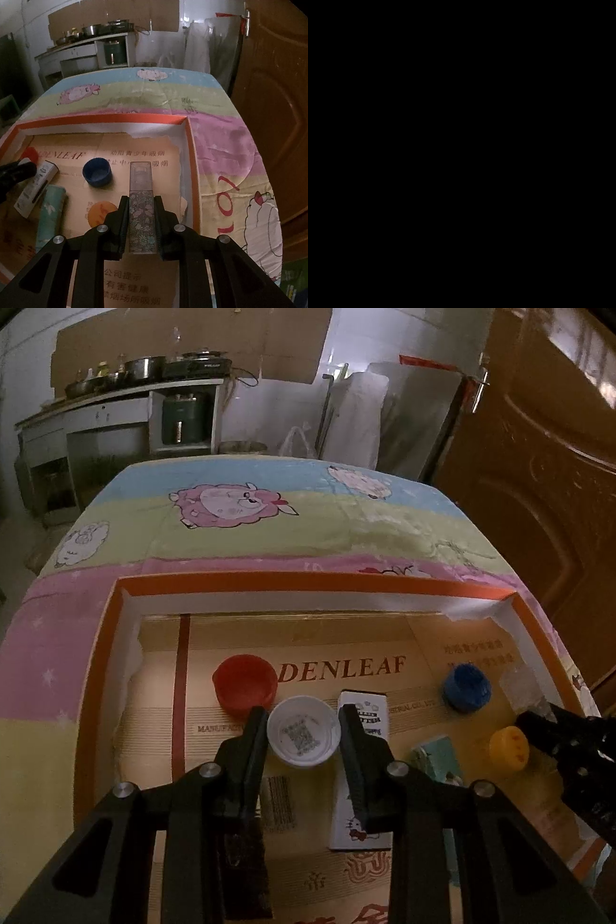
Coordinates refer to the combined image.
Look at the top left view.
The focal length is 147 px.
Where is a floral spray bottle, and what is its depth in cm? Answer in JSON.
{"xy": [141, 213], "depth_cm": 10.3}
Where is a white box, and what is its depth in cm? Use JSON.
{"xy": [36, 187], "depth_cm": 13.3}
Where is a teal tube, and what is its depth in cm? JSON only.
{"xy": [50, 211], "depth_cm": 11.7}
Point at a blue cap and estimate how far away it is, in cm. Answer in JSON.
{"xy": [97, 172], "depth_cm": 15.0}
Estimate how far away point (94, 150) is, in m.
0.178
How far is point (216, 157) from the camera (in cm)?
16.8
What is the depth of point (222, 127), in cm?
20.2
